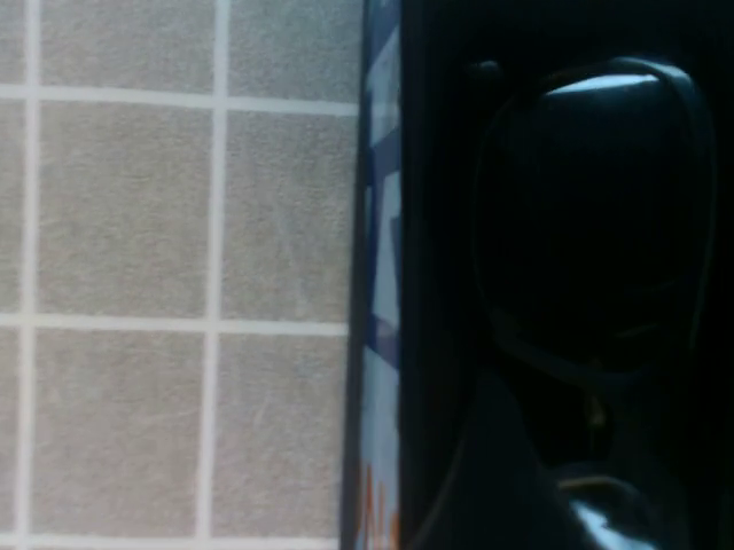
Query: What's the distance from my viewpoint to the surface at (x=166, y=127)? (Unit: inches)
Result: about 5.9 in
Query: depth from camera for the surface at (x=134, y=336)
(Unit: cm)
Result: about 15.1 cm
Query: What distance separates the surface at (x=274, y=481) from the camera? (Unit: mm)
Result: about 154 mm
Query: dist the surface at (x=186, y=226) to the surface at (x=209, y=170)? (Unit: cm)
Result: about 1.3 cm
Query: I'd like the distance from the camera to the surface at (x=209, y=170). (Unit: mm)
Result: about 150 mm
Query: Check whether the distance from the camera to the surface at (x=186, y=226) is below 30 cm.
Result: yep
